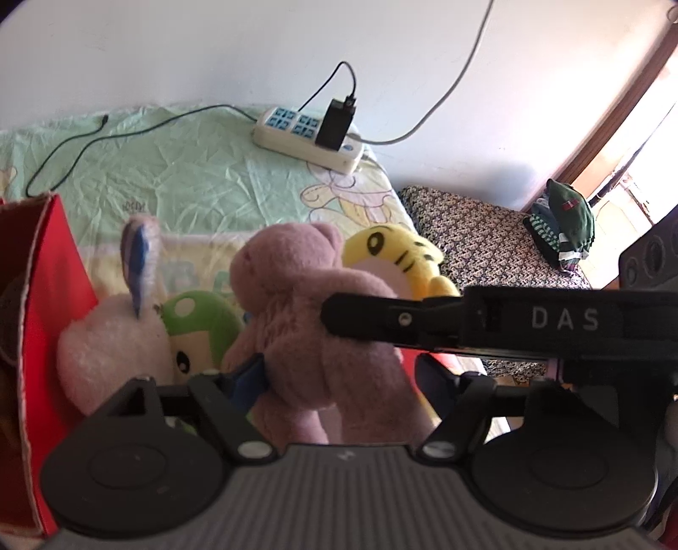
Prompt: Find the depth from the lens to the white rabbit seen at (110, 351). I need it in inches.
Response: The depth is 4.5 inches.

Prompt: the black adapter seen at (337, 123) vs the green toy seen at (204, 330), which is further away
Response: The black adapter sits farther back.

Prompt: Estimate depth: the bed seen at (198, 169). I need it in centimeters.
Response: Somewhere near 35.9 centimeters.

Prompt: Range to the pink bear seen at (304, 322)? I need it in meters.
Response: 0.126 meters, roughly.

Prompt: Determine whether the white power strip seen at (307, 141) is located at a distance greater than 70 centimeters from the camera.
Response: no

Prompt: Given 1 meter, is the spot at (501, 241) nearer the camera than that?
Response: yes

